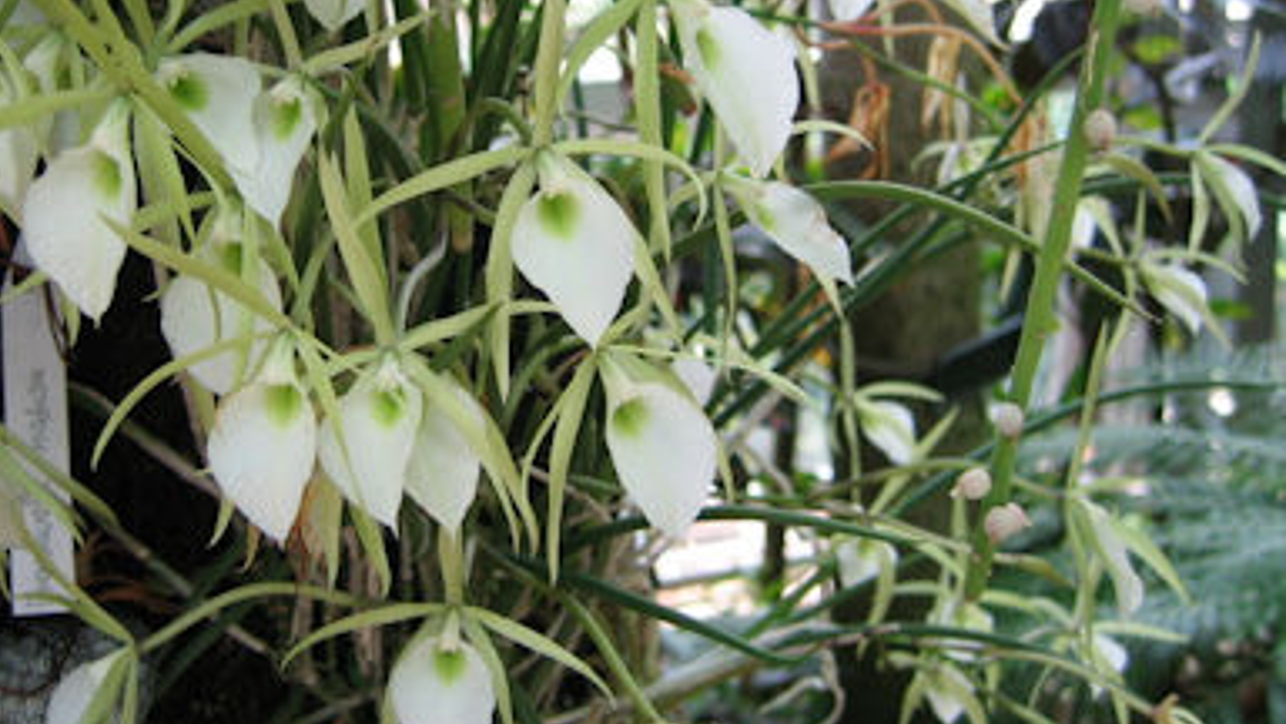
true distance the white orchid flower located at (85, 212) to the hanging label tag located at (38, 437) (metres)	0.15
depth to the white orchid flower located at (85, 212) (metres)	0.51
